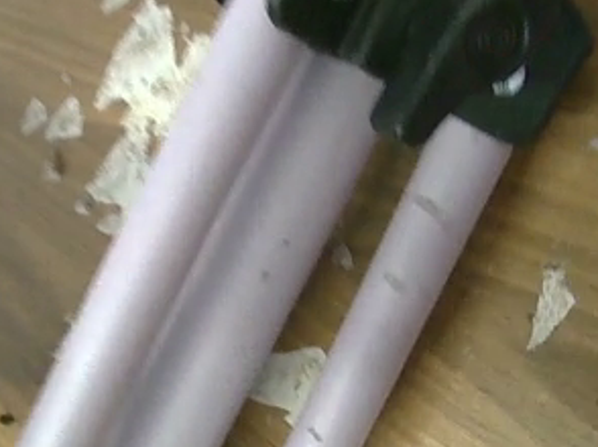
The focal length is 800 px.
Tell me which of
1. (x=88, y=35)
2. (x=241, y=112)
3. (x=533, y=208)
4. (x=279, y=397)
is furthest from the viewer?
(x=88, y=35)

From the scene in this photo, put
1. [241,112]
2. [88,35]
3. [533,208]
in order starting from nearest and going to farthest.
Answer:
1. [241,112]
2. [533,208]
3. [88,35]

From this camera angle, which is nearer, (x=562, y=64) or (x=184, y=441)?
(x=562, y=64)

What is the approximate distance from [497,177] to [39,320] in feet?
0.481

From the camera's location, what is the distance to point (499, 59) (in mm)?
108

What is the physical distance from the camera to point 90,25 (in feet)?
0.747

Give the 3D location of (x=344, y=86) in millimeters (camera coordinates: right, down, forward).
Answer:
(7, -22, 133)

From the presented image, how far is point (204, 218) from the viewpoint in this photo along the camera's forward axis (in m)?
0.126

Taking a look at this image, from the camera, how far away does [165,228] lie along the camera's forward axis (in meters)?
0.126

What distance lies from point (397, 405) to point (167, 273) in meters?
0.054

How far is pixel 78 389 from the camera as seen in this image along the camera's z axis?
136mm

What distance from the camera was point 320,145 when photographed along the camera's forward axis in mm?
134

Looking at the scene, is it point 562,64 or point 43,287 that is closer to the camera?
point 562,64

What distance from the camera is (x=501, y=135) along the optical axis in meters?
0.129

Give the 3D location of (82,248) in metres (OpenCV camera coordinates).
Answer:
(-0.060, 0.007, 0.219)

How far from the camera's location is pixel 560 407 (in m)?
0.134

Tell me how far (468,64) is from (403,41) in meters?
0.016

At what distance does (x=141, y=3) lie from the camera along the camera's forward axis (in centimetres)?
21.5

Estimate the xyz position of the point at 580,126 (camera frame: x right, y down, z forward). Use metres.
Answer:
(0.047, -0.016, 0.138)

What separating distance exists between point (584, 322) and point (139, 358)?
0.075 metres

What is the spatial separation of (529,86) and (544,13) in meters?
0.018
